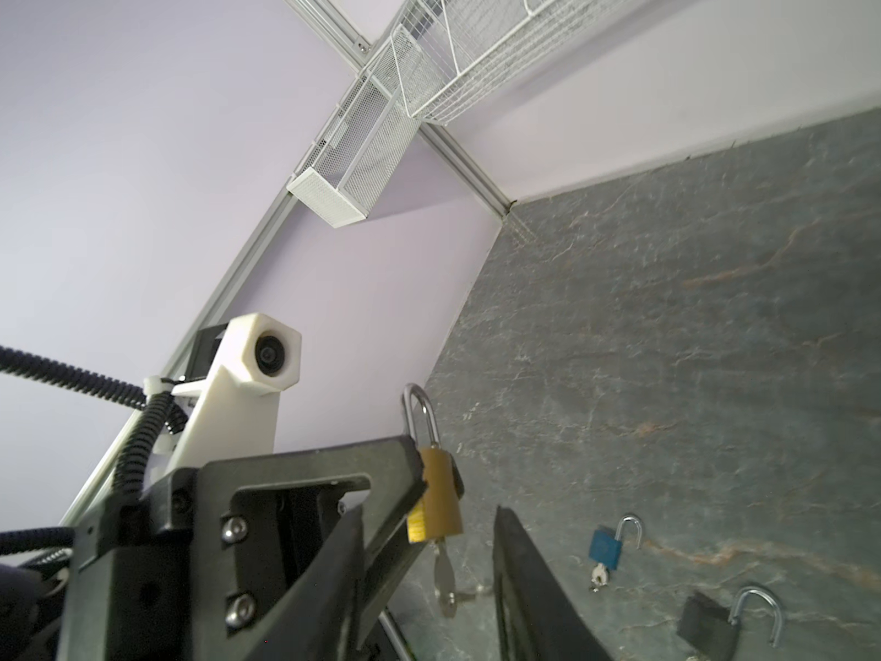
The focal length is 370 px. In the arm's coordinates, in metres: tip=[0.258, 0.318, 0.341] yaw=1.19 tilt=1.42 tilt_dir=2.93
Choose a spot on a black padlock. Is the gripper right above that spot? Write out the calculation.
Black padlock: pixel (706, 627)
Where the gripper would land: below the image
Error right in the image ≈ -0.034 m
Error up in the image ≈ 0.032 m
Image right, in the arm's axes = (cos(yaw), sin(yaw)) = (cos(1.19), sin(1.19)) = (0.372, 0.928)
Image up, in the arm's axes = (-sin(yaw), cos(yaw)) = (-0.928, 0.372)
Move = error right × image right + error up × image up = -0.034 × (0.372, 0.928) + 0.032 × (-0.928, 0.372) = (-0.042, -0.020) m
Goal = tip + move = (0.258, 0.318) + (-0.042, -0.020) = (0.216, 0.298) m
Distance to move = √((-0.042)² + (-0.020)²) = 0.047 m
Lined up (within 0.02 m)? 0.047 ≥ 0.02, so no
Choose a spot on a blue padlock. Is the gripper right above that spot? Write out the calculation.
Blue padlock: pixel (605, 550)
Where the gripper would land: below the image
Error right in the image ≈ -0.090 m
Error up in the image ≈ 0.095 m
Image right, in the arm's axes = (cos(yaw), sin(yaw)) = (cos(1.19), sin(1.19)) = (0.372, 0.928)
Image up, in the arm's axes = (-sin(yaw), cos(yaw)) = (-0.928, 0.372)
Move = error right × image right + error up × image up = -0.090 × (0.372, 0.928) + 0.095 × (-0.928, 0.372) = (-0.122, -0.048) m
Goal = tip + move = (0.258, 0.318) + (-0.122, -0.048) = (0.136, 0.270) m
Distance to move = √((-0.122)² + (-0.048)²) = 0.131 m
Lined up (within 0.02 m)? 0.131 ≥ 0.02, so no
